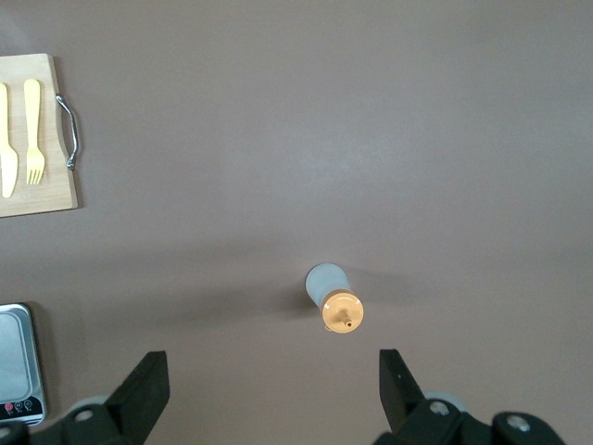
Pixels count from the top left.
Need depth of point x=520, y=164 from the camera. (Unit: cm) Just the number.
60.8
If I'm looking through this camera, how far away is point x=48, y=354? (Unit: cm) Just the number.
59.4
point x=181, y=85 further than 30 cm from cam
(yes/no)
yes
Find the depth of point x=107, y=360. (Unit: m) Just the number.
0.601
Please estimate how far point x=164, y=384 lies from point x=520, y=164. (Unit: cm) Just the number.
65.6
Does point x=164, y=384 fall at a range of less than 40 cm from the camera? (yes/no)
yes
